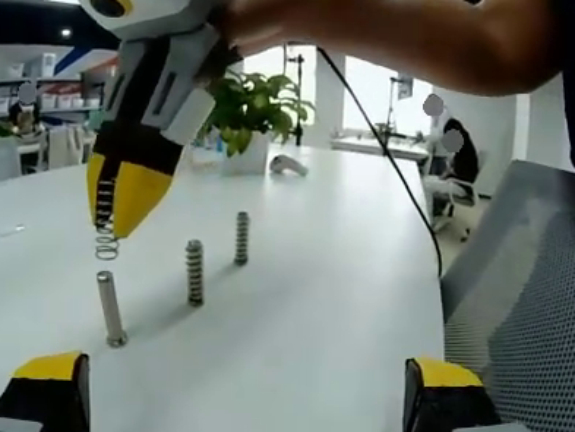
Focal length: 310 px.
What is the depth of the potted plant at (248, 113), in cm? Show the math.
Actual size ≈ 25.1 cm
Endpoints: (224, 143), (281, 75)
Size in the image = √((281 − 224)² + (143 − 75)²) = 89 px
Depth = focal length × actual size / size in the image = 310 × 25.1 / 89 = 87.4 cm
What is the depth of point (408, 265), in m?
0.35
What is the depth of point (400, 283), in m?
0.31
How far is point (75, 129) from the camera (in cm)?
246.0
